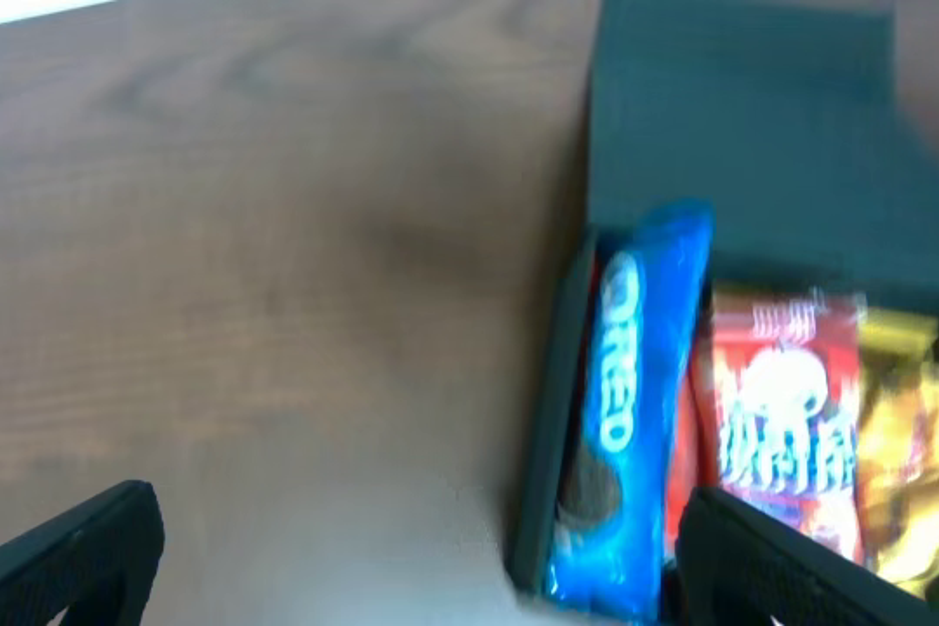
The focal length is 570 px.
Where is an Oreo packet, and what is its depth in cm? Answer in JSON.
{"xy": [606, 553], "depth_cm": 22.6}
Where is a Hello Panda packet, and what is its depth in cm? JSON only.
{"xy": [776, 359], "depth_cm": 25.7}
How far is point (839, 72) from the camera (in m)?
0.392
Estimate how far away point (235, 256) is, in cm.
36.8
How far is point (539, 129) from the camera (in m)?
0.387
